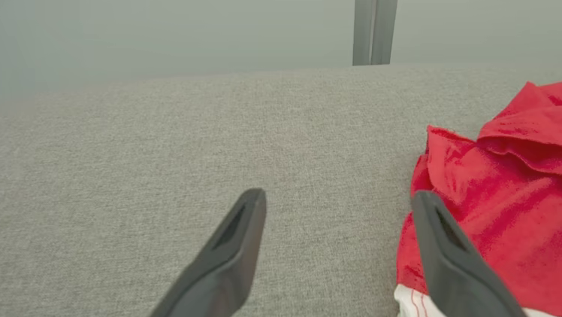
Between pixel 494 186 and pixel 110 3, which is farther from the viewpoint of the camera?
pixel 110 3

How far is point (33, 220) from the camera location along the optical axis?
239 millimetres

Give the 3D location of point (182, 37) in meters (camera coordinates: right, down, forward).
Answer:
(-0.171, -0.213, 0.686)

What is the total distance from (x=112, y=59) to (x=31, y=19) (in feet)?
0.430

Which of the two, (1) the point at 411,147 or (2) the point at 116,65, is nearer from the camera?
(1) the point at 411,147

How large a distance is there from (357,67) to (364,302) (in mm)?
304

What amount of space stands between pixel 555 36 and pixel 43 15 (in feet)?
3.101

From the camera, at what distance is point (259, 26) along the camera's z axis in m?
0.677

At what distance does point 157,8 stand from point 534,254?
66.2 cm

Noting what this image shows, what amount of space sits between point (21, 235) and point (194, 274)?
206 mm

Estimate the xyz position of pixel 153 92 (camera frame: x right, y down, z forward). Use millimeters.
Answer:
(-125, -64, 384)

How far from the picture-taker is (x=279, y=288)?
18.2cm

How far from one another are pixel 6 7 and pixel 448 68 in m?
0.696

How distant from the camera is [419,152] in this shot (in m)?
0.258

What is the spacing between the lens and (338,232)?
0.205 m

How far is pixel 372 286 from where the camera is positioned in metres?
0.177

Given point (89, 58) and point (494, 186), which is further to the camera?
point (89, 58)

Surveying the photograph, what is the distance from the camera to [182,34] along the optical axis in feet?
2.239

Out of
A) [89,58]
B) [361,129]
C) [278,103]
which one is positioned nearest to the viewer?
[361,129]

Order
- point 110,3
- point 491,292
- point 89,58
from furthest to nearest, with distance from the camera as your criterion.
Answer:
point 89,58 → point 110,3 → point 491,292

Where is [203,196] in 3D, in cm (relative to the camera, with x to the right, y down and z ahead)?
(-4.8, 2.5, 24.0)

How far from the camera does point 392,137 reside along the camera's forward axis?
276 millimetres

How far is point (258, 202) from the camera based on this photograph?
0.331 feet
